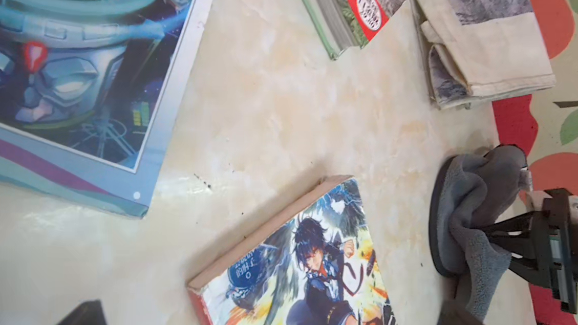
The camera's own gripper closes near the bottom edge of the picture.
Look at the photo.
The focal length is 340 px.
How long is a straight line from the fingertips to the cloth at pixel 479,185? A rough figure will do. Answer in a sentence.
Distance is 40 centimeters.

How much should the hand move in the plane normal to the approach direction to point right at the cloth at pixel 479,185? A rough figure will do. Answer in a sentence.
Move the gripper 25 centimeters right and 16 centimeters down.

